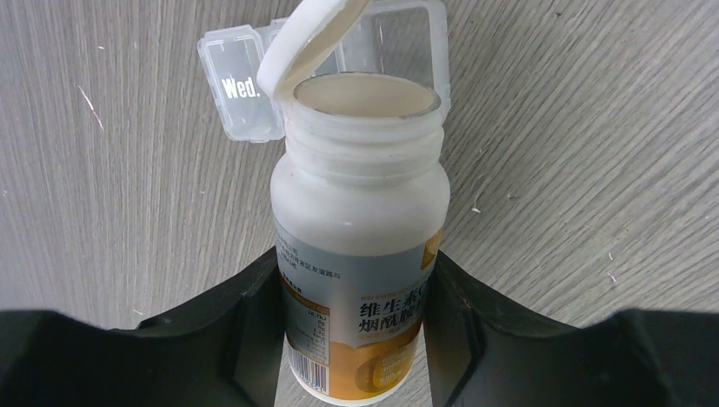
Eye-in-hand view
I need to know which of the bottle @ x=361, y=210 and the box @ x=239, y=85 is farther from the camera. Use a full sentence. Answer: Of the pair the bottle @ x=361, y=210 and the box @ x=239, y=85, the one farther out is the box.
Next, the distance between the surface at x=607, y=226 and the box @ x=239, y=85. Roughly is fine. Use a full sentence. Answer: A straight line from the surface at x=607, y=226 to the box @ x=239, y=85 would be 14 centimeters long.
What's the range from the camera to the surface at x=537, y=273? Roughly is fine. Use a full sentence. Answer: From the viewpoint of this photo, the surface at x=537, y=273 is 15 centimeters away.
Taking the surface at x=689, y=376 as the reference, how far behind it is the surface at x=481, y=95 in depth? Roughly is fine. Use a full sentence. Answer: In this image, the surface at x=481, y=95 is behind the surface at x=689, y=376 by roughly 9 centimeters.
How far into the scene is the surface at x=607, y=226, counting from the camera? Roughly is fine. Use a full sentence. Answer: In camera coordinates, the surface at x=607, y=226 has a depth of 13 centimeters.
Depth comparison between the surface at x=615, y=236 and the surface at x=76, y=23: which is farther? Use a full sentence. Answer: Between the surface at x=615, y=236 and the surface at x=76, y=23, the one lying at greater depth is the surface at x=76, y=23.
